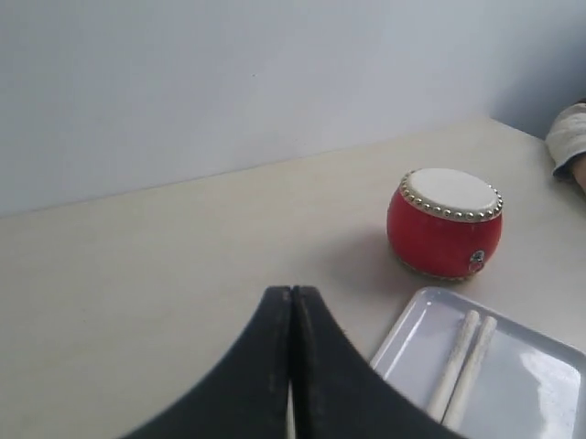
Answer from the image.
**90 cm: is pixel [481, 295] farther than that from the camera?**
no

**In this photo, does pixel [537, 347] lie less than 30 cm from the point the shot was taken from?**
no

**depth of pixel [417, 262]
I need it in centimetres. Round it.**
55 cm, roughly.

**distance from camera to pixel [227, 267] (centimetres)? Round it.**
I'd estimate 56 cm.

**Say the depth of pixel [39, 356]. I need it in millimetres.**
I'd estimate 434 mm.

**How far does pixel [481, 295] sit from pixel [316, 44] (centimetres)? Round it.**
The distance is about 45 cm.

